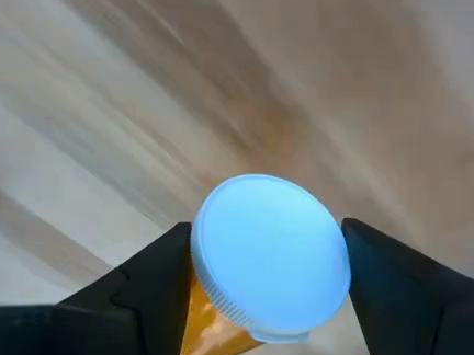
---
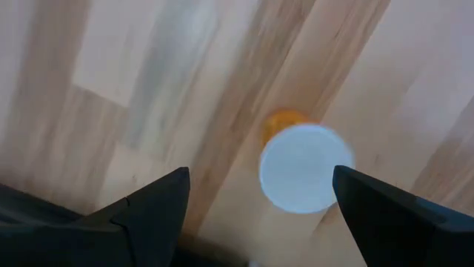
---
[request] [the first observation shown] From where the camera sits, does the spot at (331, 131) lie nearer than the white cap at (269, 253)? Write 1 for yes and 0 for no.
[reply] 0
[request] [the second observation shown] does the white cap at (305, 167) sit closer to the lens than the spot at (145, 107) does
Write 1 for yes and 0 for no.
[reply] 1
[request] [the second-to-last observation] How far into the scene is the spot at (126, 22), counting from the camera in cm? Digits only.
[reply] 11.4
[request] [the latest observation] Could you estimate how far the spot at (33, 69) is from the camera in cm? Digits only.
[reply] 16.5
